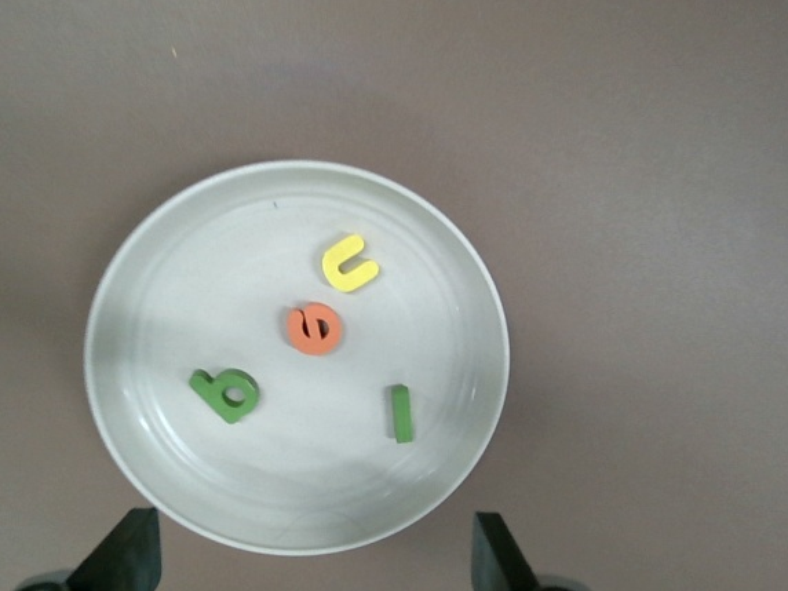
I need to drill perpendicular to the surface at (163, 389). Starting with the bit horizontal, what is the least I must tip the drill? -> Roughly 75 degrees
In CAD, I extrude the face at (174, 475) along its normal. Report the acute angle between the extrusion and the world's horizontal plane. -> Roughly 52 degrees
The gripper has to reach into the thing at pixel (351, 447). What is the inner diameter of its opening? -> Roughly 0.19 m
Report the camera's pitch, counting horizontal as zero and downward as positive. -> Roughly 75 degrees
